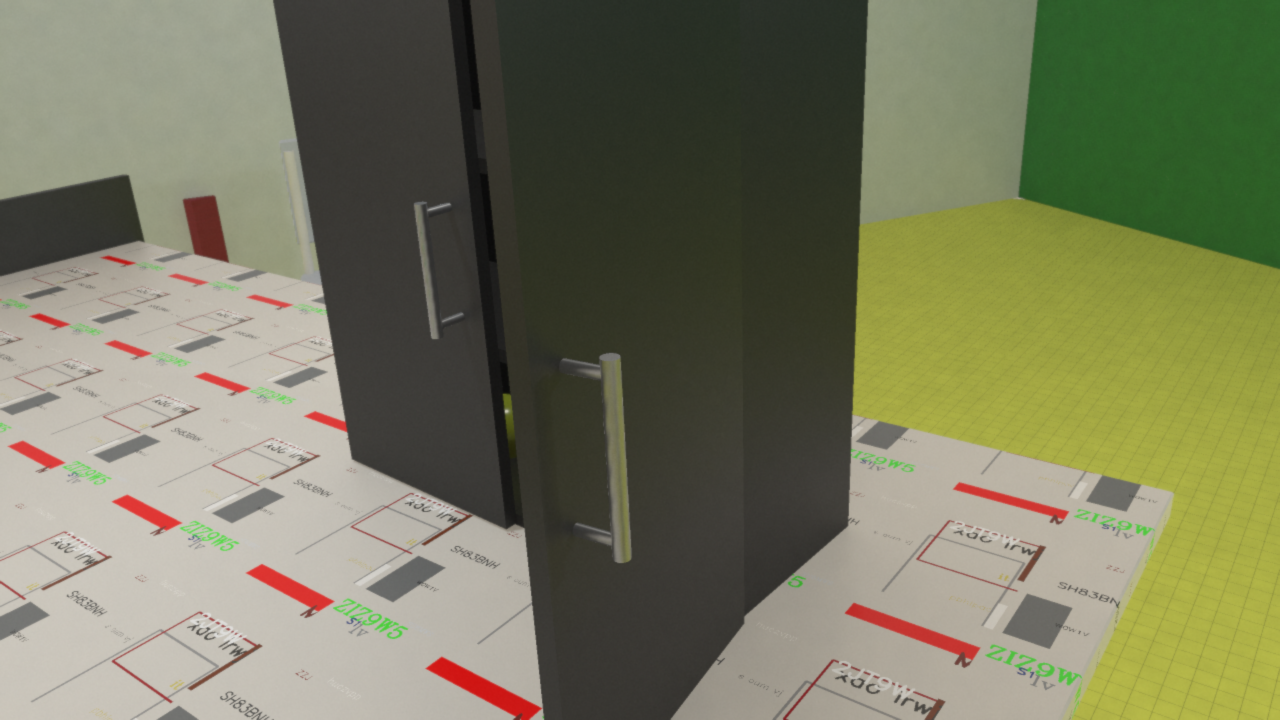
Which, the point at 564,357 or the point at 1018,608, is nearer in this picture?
the point at 564,357

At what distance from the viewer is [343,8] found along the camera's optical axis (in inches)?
35.24

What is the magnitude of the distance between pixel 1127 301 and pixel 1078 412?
1062 mm

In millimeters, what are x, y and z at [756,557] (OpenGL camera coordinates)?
(97, -164, -848)

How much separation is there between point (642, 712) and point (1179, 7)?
453.3cm

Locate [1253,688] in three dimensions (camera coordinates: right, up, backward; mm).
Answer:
(1132, -606, -1884)

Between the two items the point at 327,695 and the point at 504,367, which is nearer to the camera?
the point at 327,695

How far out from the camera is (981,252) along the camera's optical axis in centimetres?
444.9

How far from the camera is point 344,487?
1.091 m

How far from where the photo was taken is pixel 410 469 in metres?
1.071

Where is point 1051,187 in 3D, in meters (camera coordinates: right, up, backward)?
(2.049, 0.859, -5.082)

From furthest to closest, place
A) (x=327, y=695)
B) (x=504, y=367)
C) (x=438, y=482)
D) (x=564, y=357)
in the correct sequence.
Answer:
(x=504, y=367), (x=438, y=482), (x=327, y=695), (x=564, y=357)

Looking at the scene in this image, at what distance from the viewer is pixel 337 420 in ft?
4.096

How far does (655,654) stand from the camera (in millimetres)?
701

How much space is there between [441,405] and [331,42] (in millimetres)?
350

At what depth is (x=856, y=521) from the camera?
38.68 inches

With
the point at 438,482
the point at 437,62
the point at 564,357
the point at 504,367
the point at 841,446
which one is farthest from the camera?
the point at 504,367

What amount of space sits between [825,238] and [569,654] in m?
0.400

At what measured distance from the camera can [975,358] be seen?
337.0cm

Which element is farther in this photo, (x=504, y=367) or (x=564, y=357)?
(x=504, y=367)

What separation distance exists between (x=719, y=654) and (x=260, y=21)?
3461 millimetres

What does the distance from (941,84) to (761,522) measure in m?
4.493

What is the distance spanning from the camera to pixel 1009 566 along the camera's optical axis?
0.903 metres
